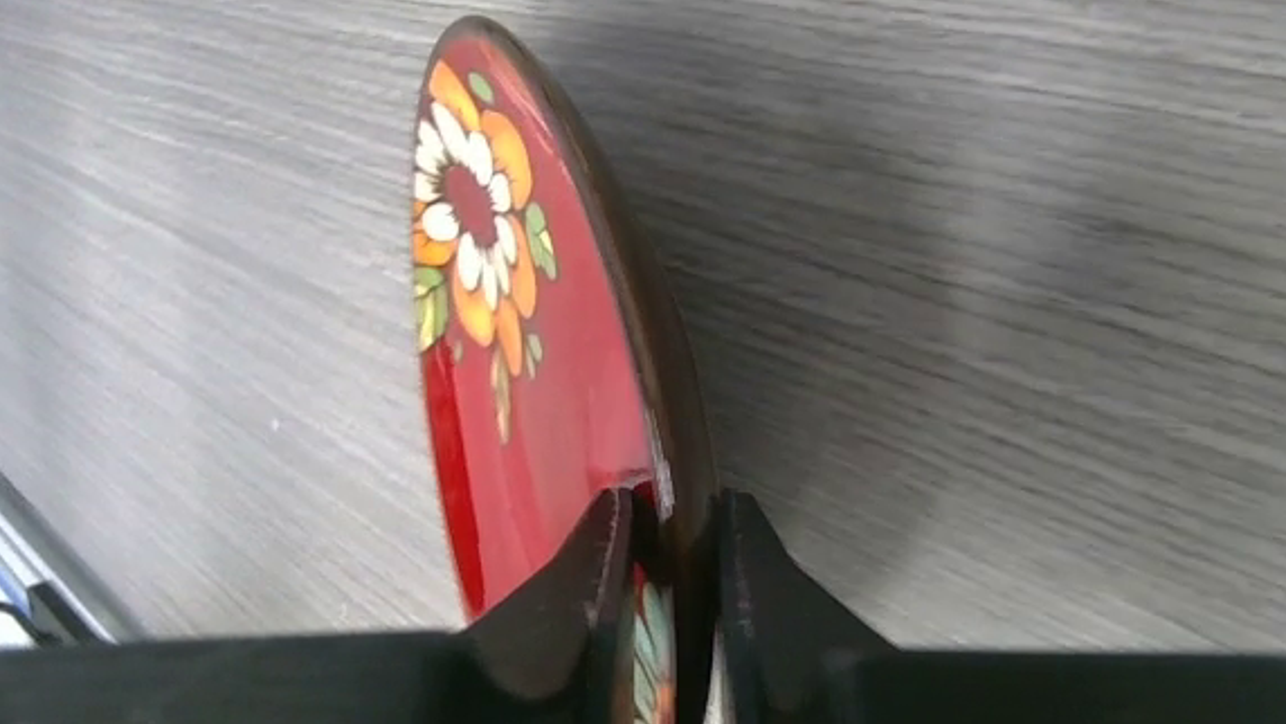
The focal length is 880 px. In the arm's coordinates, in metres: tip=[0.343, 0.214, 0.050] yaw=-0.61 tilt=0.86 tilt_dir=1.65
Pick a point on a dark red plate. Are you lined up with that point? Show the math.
Dark red plate: at (558, 376)
Going straight down, the gripper lands at: (797, 452)
Gap right in the picture ≈ -0.039 m
Gap up in the picture ≈ 0.016 m
Picture right, in the arm's axes = (cos(yaw), sin(yaw)) = (cos(-0.61), sin(-0.61)) = (0.820, -0.573)
Picture up, in the arm's axes = (-sin(yaw), cos(yaw)) = (0.573, 0.820)
Move = gap right × picture right + gap up × picture up = -0.039 × (0.820, -0.573) + 0.016 × (0.573, 0.820) = (-0.023, 0.035) m
Goal = tip + move = (0.343, 0.214) + (-0.023, 0.035) = (0.320, 0.249) m
Length of the move = √((-0.023)² + 0.035²) = 0.042 m
Lined up (within 0.02 m)? 0.042 ≥ 0.02, so no
